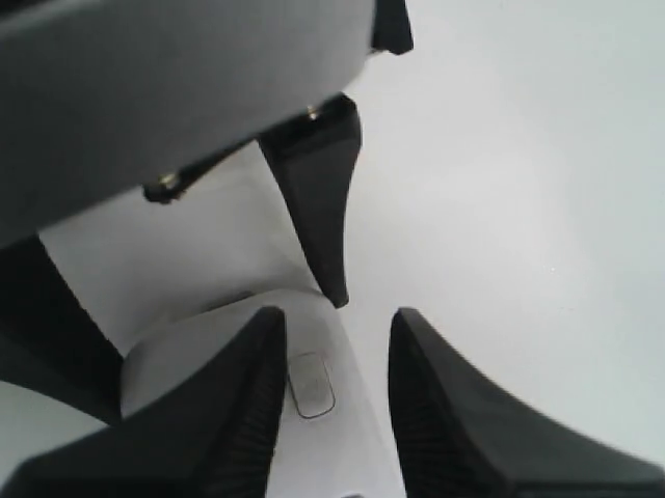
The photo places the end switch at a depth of 15.6 cm.
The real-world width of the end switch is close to 1.2 cm.
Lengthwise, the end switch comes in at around 1.8 cm.
